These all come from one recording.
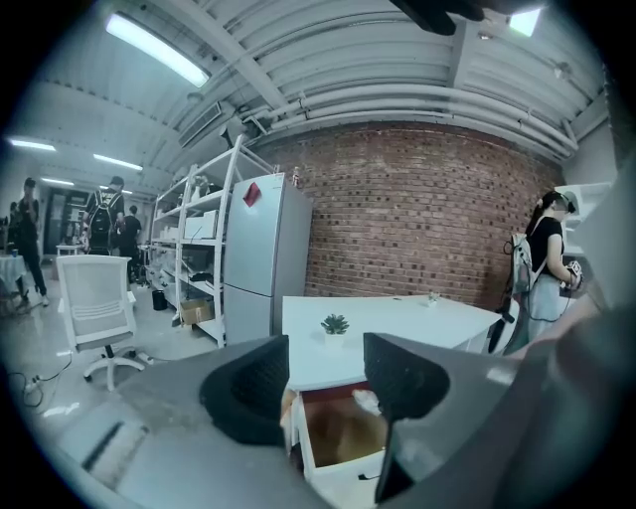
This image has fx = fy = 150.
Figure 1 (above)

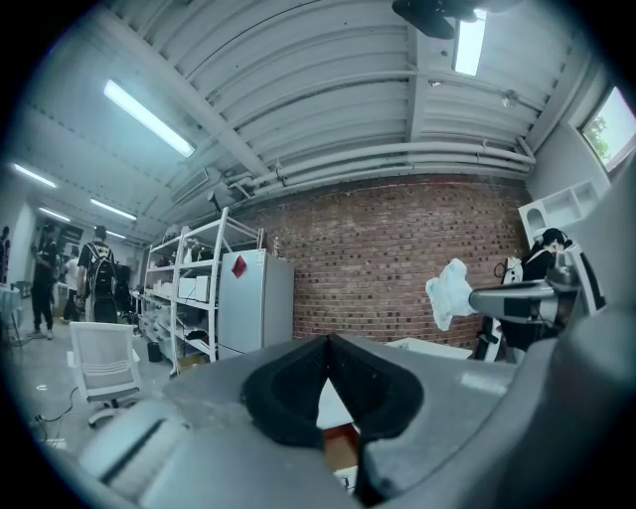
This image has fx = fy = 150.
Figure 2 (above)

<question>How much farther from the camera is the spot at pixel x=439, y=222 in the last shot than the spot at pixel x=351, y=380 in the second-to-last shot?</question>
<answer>99.6 cm</answer>
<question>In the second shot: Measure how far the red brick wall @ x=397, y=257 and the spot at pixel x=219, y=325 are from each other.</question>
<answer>172.0 cm</answer>
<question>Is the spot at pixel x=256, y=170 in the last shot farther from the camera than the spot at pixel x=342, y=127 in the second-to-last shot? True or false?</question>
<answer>True</answer>
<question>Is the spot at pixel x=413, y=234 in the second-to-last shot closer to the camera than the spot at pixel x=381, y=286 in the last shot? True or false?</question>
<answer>True</answer>
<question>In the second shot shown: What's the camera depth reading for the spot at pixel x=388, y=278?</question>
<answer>130.5 cm</answer>
